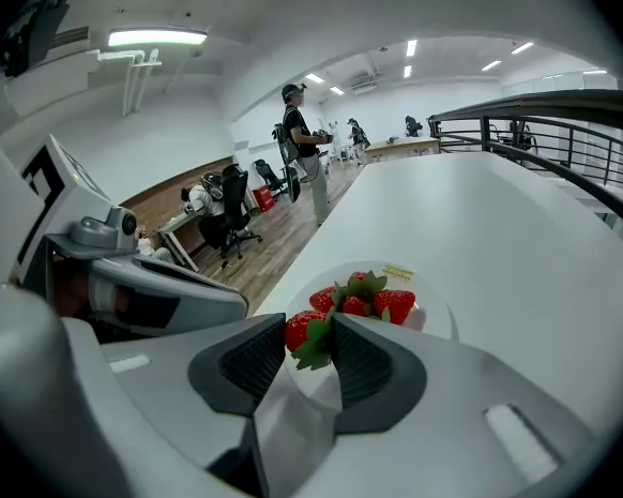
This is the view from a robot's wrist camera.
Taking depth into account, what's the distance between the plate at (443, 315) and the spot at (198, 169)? about 12.0 feet
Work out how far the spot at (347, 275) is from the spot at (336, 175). about 15.8 feet
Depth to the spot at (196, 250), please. about 8.9 feet
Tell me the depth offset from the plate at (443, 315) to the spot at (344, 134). about 17.8 feet
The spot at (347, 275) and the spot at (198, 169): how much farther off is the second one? about 7.6 feet
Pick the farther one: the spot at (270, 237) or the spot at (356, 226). the spot at (270, 237)
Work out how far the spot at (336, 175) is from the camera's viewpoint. about 14.5 feet
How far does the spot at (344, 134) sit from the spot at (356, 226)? about 23.2 feet
